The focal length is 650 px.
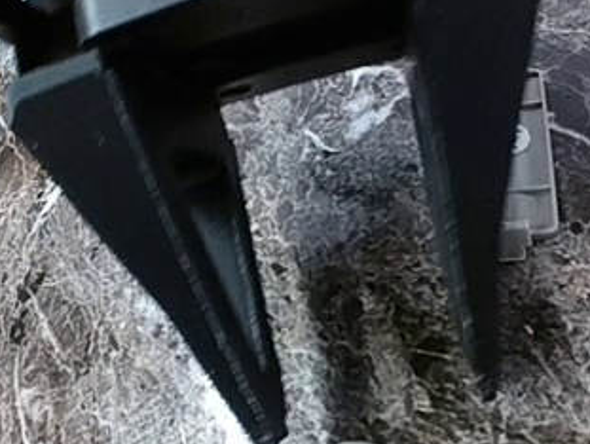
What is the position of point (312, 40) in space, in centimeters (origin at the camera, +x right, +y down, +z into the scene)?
(0.3, -3.5, 12.4)

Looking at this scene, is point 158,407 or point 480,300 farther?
point 158,407

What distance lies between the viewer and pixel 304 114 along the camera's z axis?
0.663 feet

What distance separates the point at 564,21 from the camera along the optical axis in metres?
0.180

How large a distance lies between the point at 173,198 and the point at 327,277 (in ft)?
0.223

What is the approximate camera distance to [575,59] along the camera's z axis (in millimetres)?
170

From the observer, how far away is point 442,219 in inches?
3.99

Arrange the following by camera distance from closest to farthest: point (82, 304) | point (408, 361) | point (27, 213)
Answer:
point (408, 361) < point (82, 304) < point (27, 213)

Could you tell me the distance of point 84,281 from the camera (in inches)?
8.00

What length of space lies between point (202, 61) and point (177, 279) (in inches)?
1.58

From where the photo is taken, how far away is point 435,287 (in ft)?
0.484

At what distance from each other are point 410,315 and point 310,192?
51 millimetres

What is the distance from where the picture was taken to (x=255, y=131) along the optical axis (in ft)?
0.681

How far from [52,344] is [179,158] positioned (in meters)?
0.112

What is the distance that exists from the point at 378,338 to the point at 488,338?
0.146 ft

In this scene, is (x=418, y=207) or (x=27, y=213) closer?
(x=418, y=207)

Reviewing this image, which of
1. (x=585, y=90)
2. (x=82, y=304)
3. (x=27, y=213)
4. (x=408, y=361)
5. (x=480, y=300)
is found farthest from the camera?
(x=27, y=213)

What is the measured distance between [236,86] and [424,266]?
61 millimetres

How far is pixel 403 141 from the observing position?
0.178 m

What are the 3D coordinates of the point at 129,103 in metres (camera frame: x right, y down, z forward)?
(-0.025, -0.018, 0.097)

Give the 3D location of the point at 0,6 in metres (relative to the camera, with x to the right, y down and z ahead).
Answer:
(-0.052, -0.038, 0.102)

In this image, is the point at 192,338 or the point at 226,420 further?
the point at 226,420

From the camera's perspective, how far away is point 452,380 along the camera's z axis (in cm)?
13.3
